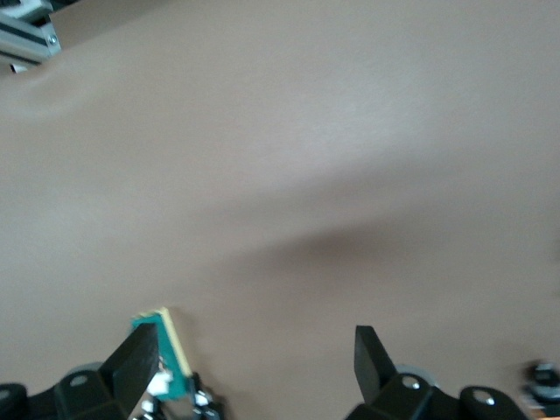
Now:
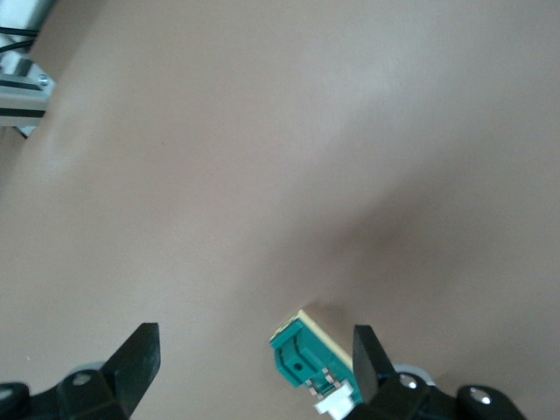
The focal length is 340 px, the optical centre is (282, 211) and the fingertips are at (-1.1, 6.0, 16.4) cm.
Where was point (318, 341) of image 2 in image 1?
[165, 335]
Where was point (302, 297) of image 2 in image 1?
[172, 298]
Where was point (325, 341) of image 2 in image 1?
[170, 337]
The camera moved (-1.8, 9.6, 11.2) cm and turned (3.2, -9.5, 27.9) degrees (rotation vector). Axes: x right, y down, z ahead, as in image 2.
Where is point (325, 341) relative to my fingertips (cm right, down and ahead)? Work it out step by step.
Match in image 1: (170, 337)
Lens distortion: small
With the camera's turn undone = (170, 337) rotated by (-3.2, 9.5, -27.9) degrees = (301, 380)
Shift in y = 380 - 341 = 39 px
Pixels from centre = 380 - 211 = 169 px
Depth = (focal length * move down - pixels from centre * move ahead) / shift = (340 * 9.6 - 169 * 11.2) / 39 = (3264 - 1892.8) / 39 = 1371.2 / 39 = 35.2 cm
Right of the camera = (x - centre x) * depth / focal length = (325 - 282) * 35.2 / 340 = 4.5 cm
Down from the camera = (y - centre y) * depth / focal length = (341 - 211) * 35.2 / 340 = 13.5 cm
Offset = (right, down, depth) - fingertips = (4.5, 13.5, 35.2) - (-1.1, 6.0, 16.4) = (5.6, 7.5, 18.8) cm
Between the fingers? no
